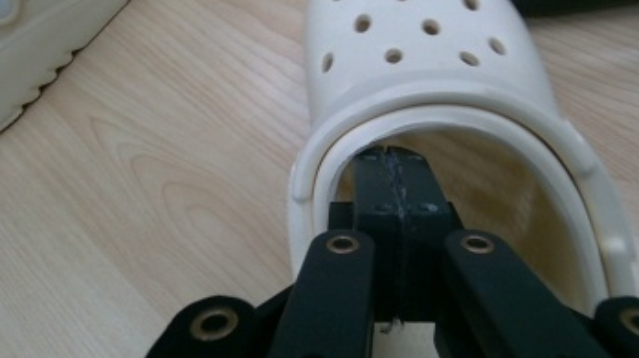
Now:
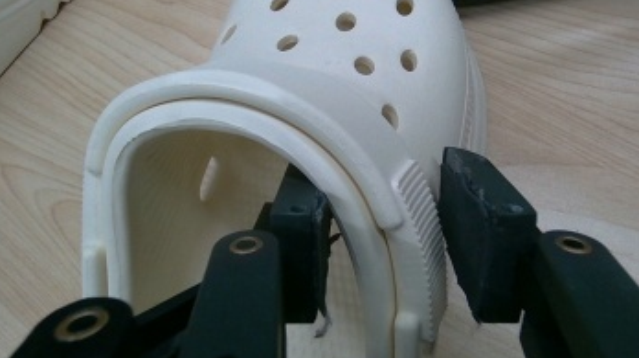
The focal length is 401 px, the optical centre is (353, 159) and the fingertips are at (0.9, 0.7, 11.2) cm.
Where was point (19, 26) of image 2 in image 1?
out of view
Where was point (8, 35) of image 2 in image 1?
[102, 4]
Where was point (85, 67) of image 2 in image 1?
[165, 38]
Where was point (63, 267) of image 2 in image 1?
[138, 211]
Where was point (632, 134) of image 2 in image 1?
out of view
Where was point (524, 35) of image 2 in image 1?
[573, 50]
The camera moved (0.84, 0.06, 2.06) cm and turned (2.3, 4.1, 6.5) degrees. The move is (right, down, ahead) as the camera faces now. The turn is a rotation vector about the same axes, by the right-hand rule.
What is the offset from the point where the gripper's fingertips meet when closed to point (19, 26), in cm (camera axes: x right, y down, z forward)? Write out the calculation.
Match in image 1: out of view, so can't triangulate
Depth by eye ≈ 23.9 cm
Right of the camera ≈ -20.2 cm
Down from the camera ≈ -8.0 cm
Offset = (right, down, depth) - fingertips = (-20.2, -8.0, 23.9) - (0.9, 0.7, 11.2) = (-21.1, -8.7, 12.7) cm
If I closed now, would that point be between the fingertips? no
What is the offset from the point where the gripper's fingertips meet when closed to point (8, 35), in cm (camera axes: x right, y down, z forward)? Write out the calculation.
Match in image 1: (102, 4)
Lens distortion: small
Corrected for the turn = (102, 4) rotated by (-2.3, -4.1, -6.5) degrees = (48, 47)
Disparity in x = 48 - 8 = 40 px
Pixels from centre = 48 - 353 = -305 px
Depth = (focal length · move right - pixels from centre · move ahead) / disparity = (401 · 0.84 - (-305) · 2.06) / 40 = (336.84 - (-628.3)) / 40 = 965.14 / 40 = 24.1 cm
Right of the camera ≈ -21.0 cm
Down from the camera ≈ -7.5 cm
Offset = (right, down, depth) - fingertips = (-21.0, -7.5, 24.1) - (0.9, 0.7, 11.2) = (-21.9, -8.2, 12.9) cm
If I closed now, would that point be between the fingertips? no
